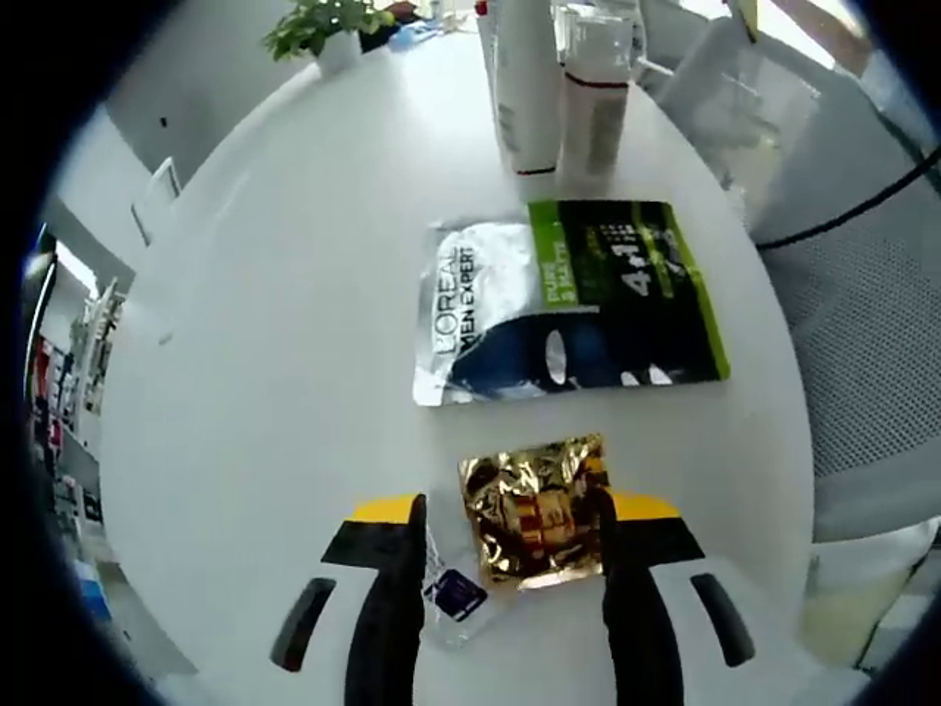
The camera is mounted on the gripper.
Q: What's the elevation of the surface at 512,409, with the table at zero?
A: Its height is 0 mm.
